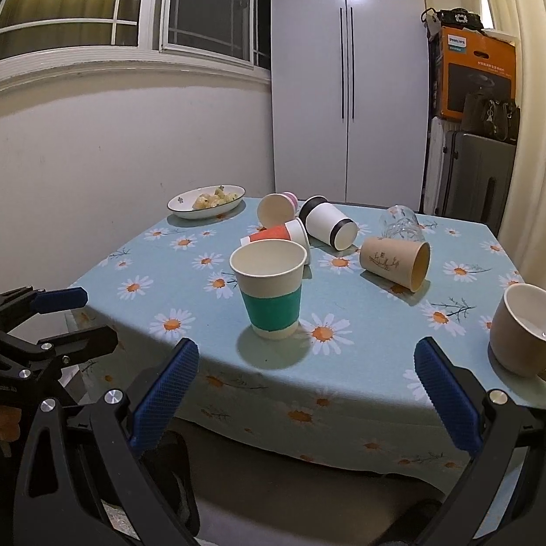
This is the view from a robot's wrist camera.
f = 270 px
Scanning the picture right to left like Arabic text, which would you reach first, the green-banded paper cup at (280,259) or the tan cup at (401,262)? the tan cup
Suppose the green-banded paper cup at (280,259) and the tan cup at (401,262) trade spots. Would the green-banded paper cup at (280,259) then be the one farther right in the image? yes
